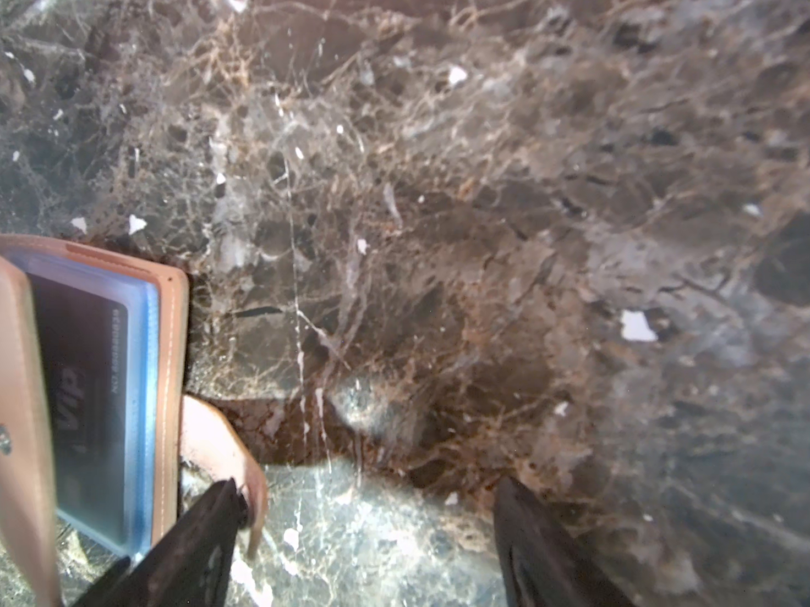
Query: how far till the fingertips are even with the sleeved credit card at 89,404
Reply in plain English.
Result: Estimated 0.031 m.
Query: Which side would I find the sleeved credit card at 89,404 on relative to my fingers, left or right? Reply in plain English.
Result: Left, judging by the image.
